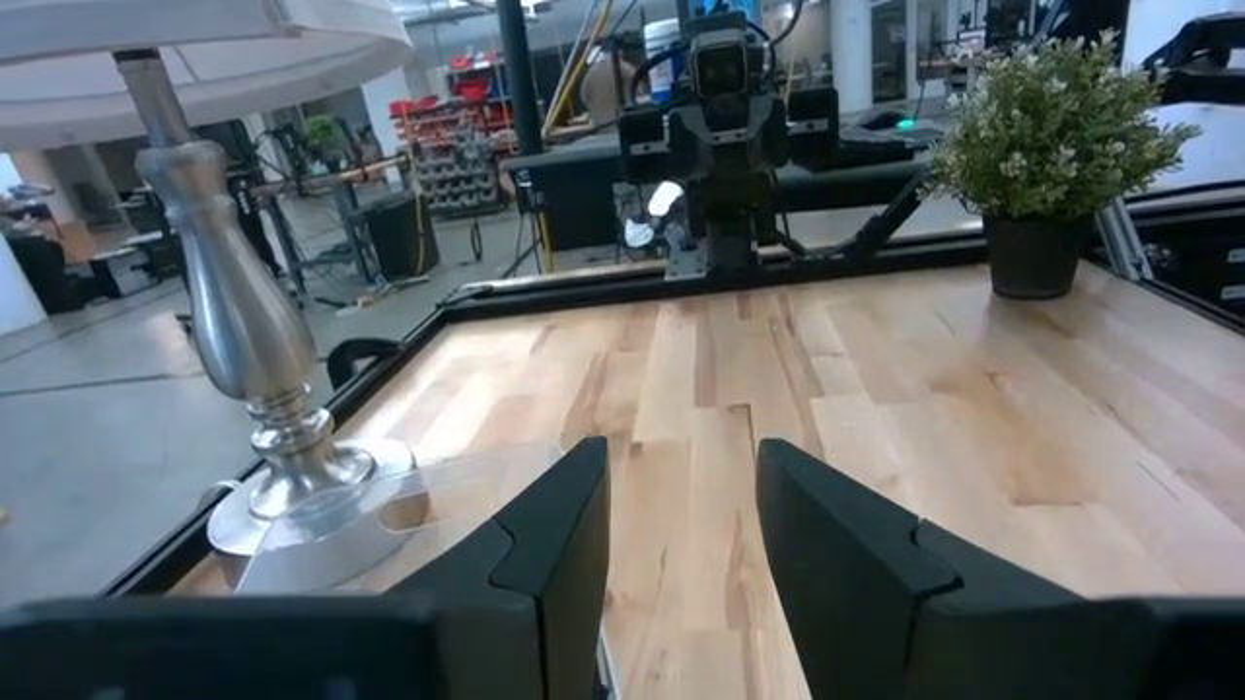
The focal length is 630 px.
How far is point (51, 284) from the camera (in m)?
3.95
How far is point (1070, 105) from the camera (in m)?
0.50
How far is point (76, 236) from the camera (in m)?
4.05
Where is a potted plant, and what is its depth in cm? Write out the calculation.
Position in the image: (1057, 144)
Endpoints: (973, 92), (1104, 206)
Apparent size = √((1104 - 973)² + (206 - 92)²) = 174 px
True size ≈ 14.2 cm
Depth = focal length · true size / apparent size = 630 · 14.2 / 174 = 51.4 cm
